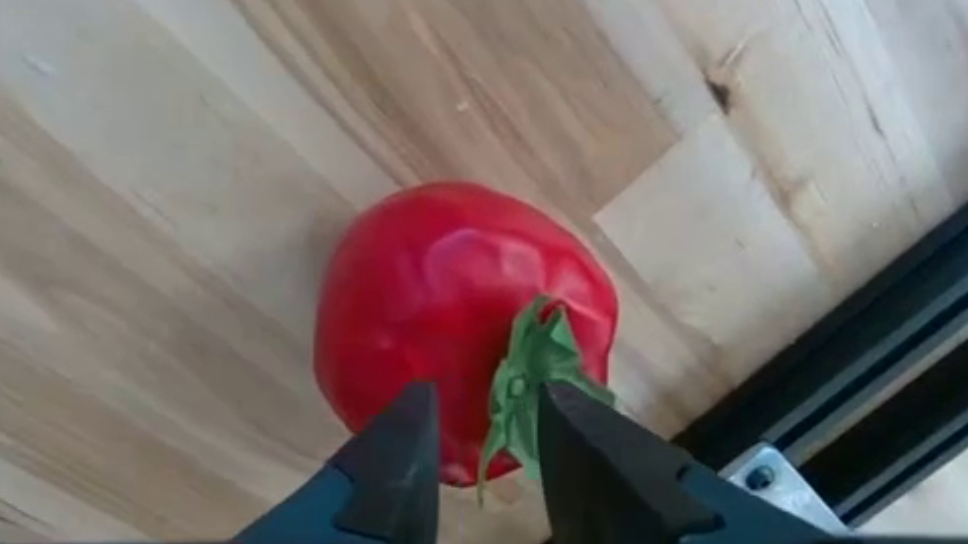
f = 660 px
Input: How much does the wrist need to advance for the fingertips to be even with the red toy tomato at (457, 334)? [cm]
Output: 2.0 centimetres
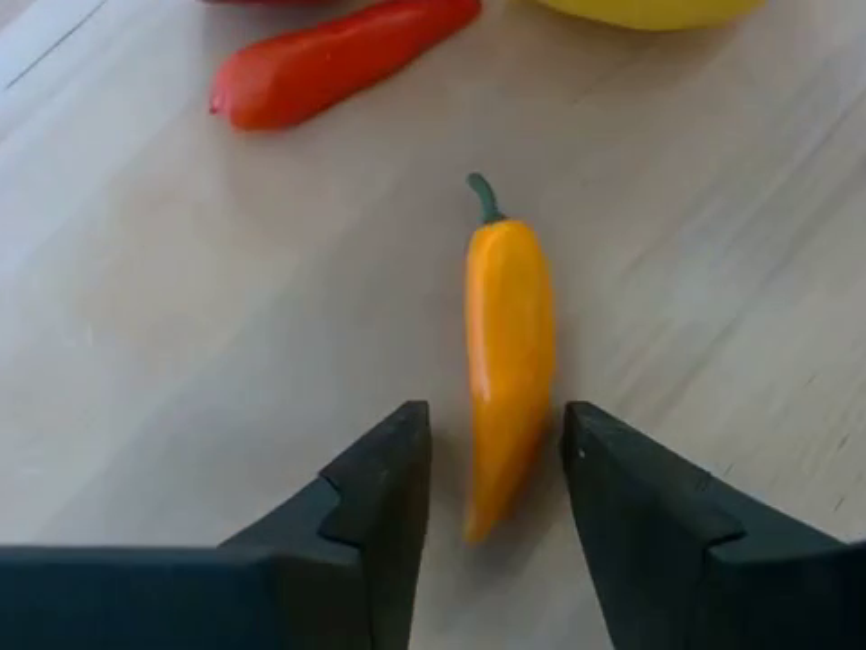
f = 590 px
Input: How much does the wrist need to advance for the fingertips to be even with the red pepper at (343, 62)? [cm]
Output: 2.8 centimetres
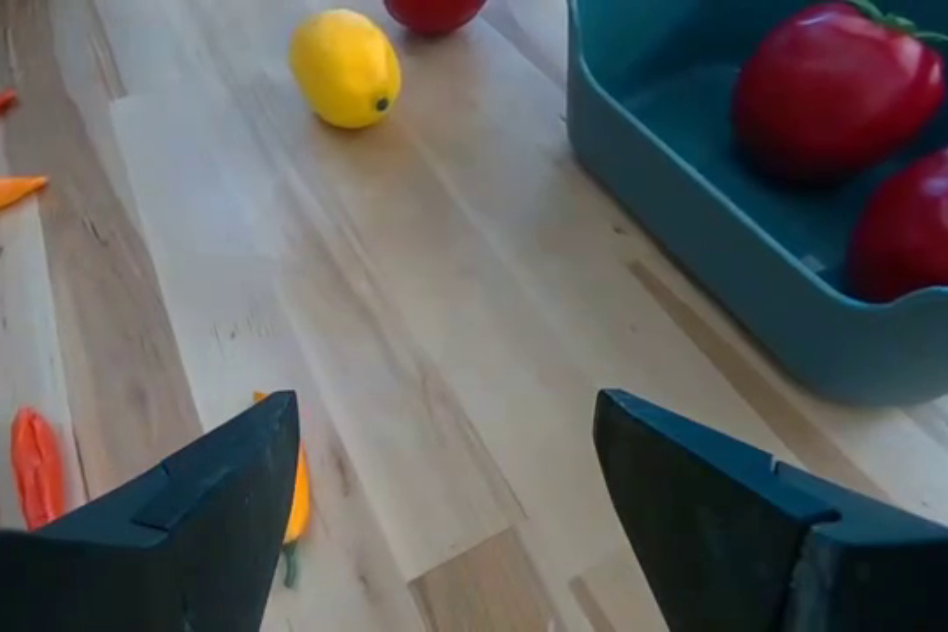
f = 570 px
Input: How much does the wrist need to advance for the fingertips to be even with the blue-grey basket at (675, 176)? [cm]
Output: 11.2 centimetres
